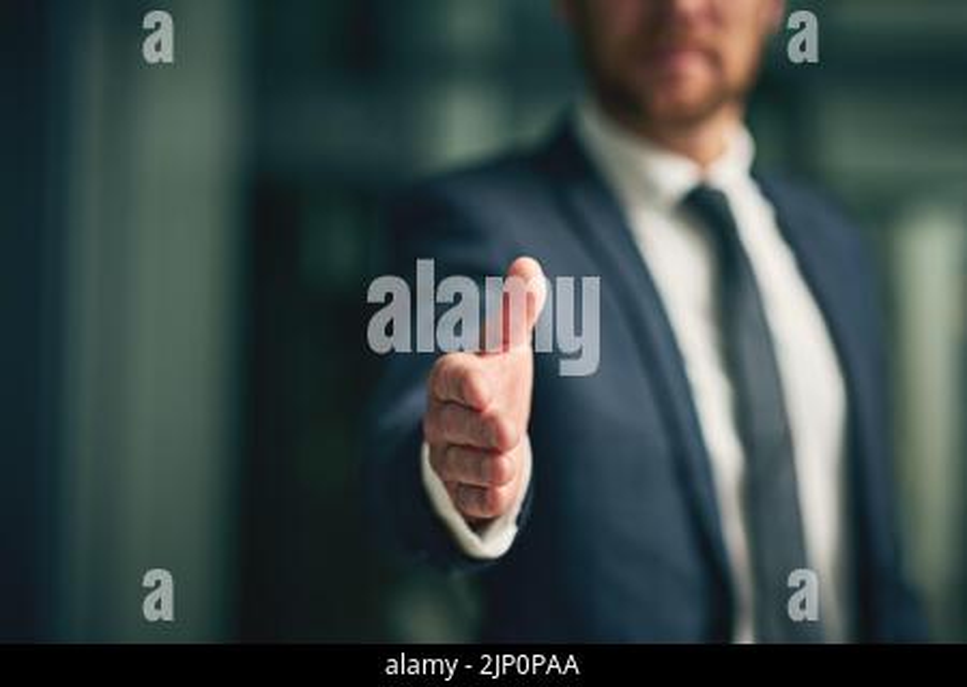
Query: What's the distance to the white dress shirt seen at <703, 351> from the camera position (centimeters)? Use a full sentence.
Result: The camera sees the white dress shirt seen at <703, 351> at a depth of 144.0cm.
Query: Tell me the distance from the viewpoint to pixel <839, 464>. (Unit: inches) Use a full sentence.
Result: Looking through the camera, pixel <839, 464> is about 56.9in away.
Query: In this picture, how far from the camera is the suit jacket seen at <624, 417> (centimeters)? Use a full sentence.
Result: From where the picture was taken, the suit jacket seen at <624, 417> is about 138.8cm away.
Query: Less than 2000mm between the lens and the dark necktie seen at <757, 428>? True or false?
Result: true
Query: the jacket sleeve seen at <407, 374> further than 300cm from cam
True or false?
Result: false
